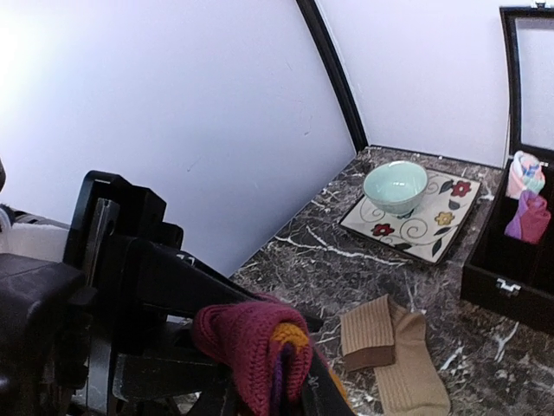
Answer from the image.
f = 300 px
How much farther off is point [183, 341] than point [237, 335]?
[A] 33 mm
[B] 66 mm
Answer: [A] 33 mm
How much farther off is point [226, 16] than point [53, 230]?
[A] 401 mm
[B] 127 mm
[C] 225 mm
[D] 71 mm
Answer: [A] 401 mm
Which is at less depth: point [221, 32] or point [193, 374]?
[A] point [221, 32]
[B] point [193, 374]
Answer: [B] point [193, 374]
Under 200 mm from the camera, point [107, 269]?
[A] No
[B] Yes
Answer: [B] Yes
